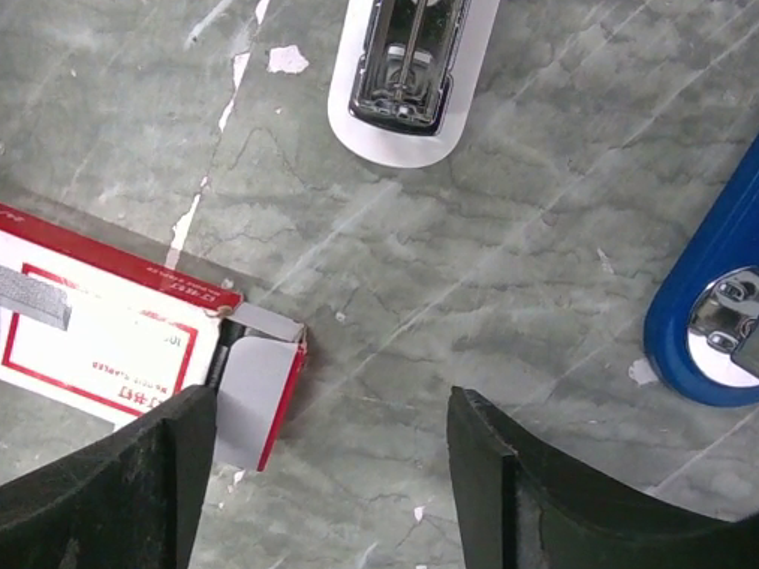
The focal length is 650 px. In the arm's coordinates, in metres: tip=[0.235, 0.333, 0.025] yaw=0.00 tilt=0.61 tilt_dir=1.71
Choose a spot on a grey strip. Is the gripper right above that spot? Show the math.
Grey strip: at (0, 286)
Going straight down, the gripper lands at: (339, 380)
Gap right in the image ≈ -0.076 m
Gap up in the image ≈ 0.026 m
Image right, in the arm's axes = (cos(yaw), sin(yaw)) = (cos(0.00), sin(0.00)) = (1.000, 0.000)
Image up, in the arm's axes = (-sin(yaw), cos(yaw)) = (0.000, 1.000)
Move = gap right · image right + gap up · image up = -0.076 · (1.000, 0.000) + 0.026 · (0.000, 1.000) = (-0.076, 0.026) m
Goal = tip + move = (0.235, 0.333) + (-0.076, 0.026) = (0.159, 0.359) m
Length of the move = √((-0.076)² + 0.026²) = 0.080 m
Lined up (within 0.02 m)? 0.080 ≥ 0.02, so no
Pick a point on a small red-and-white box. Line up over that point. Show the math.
Small red-and-white box: at (116, 331)
Going straight down, the gripper lands at: (339, 380)
Gap right in the image ≈ -0.049 m
Gap up in the image ≈ 0.016 m
Image right, in the arm's axes = (cos(yaw), sin(yaw)) = (cos(0.00), sin(0.00)) = (1.000, 0.000)
Image up, in the arm's axes = (-sin(yaw), cos(yaw)) = (0.000, 1.000)
Move = gap right · image right + gap up · image up = -0.049 · (1.000, 0.000) + 0.016 · (0.000, 1.000) = (-0.049, 0.016) m
Goal = tip + move = (0.235, 0.333) + (-0.049, 0.016) = (0.186, 0.349) m
Length of the move = √((-0.049)² + 0.016²) = 0.052 m
Lined up before moving (within 0.02 m)? 0.052 ≥ 0.02, so no
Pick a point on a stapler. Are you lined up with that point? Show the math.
Stapler: at (419, 20)
Going straight down, the gripper lands at: (339, 380)
Gap right in the image ≈ 0.019 m
Gap up in the image ≈ 0.080 m
Image right, in the arm's axes = (cos(yaw), sin(yaw)) = (cos(0.00), sin(0.00)) = (1.000, 0.000)
Image up, in the arm's axes = (-sin(yaw), cos(yaw)) = (0.000, 1.000)
Move = gap right · image right + gap up · image up = 0.019 · (1.000, 0.000) + 0.080 · (0.000, 1.000) = (0.019, 0.080) m
Goal = tip + move = (0.235, 0.333) + (0.019, 0.080) = (0.254, 0.413) m
Length of the move = √(0.019² + 0.080²) = 0.082 m
Lined up (within 0.02 m)? 0.082 ≥ 0.02, so no
